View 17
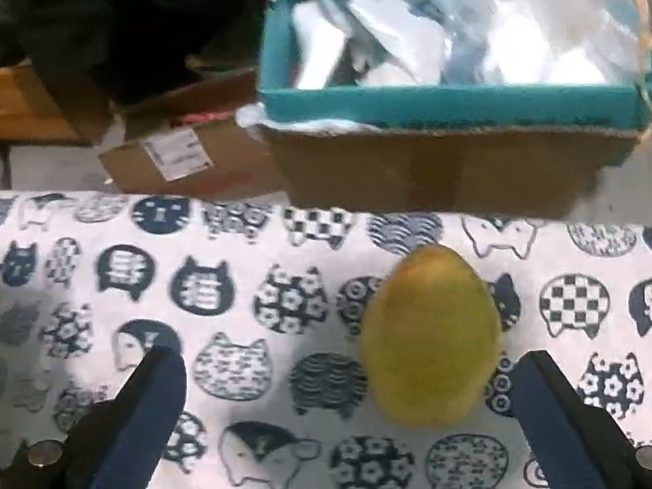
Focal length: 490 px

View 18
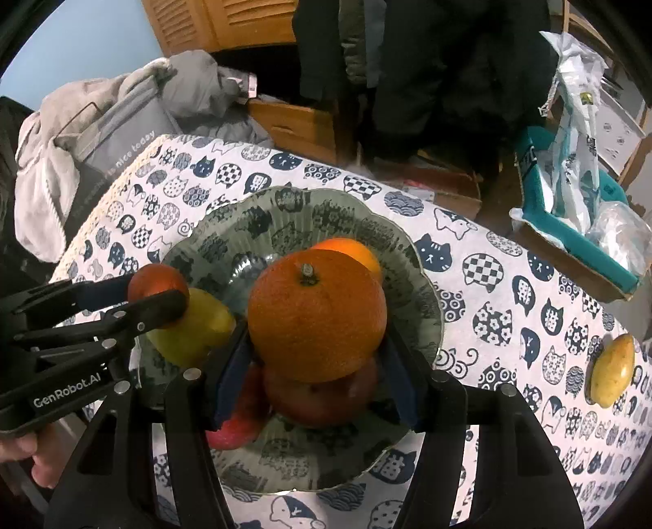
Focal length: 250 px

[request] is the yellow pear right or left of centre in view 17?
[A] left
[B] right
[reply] B
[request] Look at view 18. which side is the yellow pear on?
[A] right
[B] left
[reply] B
